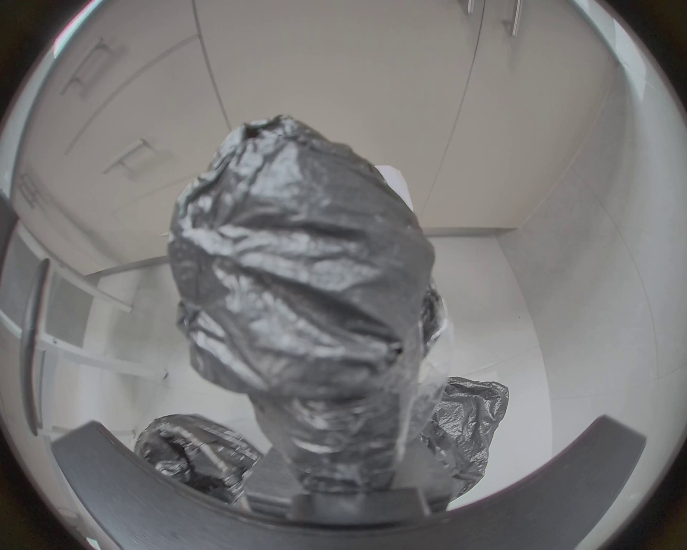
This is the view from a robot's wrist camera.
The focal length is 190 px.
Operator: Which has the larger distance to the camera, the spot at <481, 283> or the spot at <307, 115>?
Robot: spot at <481, 283>
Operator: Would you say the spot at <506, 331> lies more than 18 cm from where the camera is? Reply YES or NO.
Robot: YES
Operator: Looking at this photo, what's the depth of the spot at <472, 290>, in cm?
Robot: 52.1
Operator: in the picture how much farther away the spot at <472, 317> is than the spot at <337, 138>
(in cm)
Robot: 21.8
